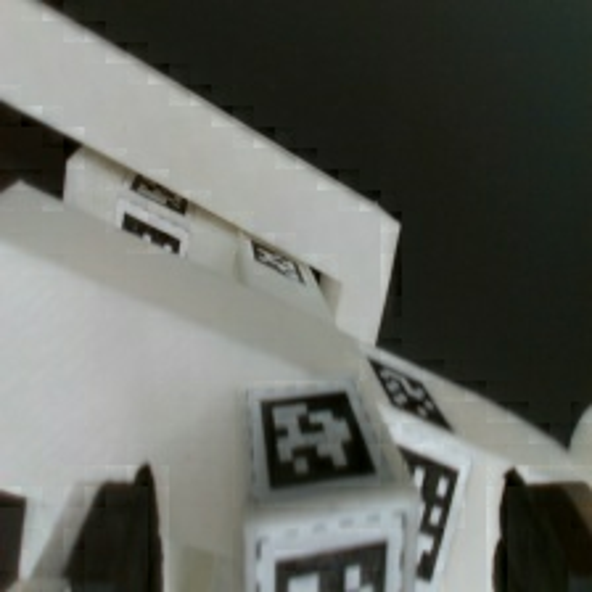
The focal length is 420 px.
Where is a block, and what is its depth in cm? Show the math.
Pixel: (329, 508)
Edge pixels: (249, 486), (413, 486)
Size in the image = 413 − 249 = 164 px
Real size ≈ 3.0 cm
Depth = focal length × real size / size in the image = 420 × 3.0 / 164 = 7.7 cm
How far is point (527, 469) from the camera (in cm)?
11.6
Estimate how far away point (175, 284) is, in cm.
10.2
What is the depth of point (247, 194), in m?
0.164
